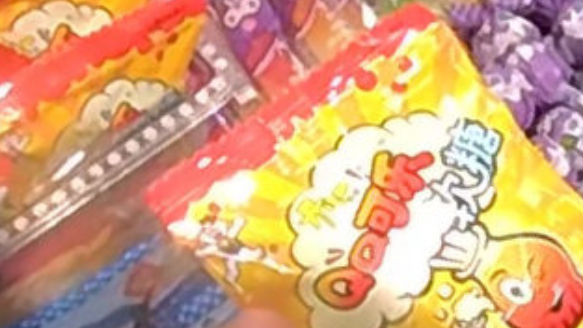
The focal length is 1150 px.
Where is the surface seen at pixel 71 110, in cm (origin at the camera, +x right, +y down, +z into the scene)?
(-6.0, -1.5, 31.7)

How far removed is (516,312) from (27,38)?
16.2 cm

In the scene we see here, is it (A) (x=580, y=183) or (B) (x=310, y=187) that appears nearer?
(B) (x=310, y=187)

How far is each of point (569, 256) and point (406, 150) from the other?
4.0 cm

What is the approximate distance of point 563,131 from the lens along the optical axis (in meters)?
0.407

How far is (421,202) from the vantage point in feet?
0.759

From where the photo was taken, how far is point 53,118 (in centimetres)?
31.2

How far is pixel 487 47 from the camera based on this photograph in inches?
17.59

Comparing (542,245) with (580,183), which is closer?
(542,245)

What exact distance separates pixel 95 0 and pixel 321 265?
0.133m

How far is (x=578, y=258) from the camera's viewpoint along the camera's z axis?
239 mm

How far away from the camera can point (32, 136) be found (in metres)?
0.310

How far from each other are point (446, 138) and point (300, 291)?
0.044 metres

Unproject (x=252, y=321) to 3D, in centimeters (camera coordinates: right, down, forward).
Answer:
(-0.8, 3.1, 22.8)

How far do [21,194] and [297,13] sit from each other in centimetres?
18.1

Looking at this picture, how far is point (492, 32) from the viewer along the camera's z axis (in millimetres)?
450

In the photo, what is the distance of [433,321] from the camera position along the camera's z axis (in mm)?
228

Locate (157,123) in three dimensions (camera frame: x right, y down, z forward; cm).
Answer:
(-4.0, -1.2, 34.6)

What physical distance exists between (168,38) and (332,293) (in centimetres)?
12.6

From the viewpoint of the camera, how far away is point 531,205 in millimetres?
237
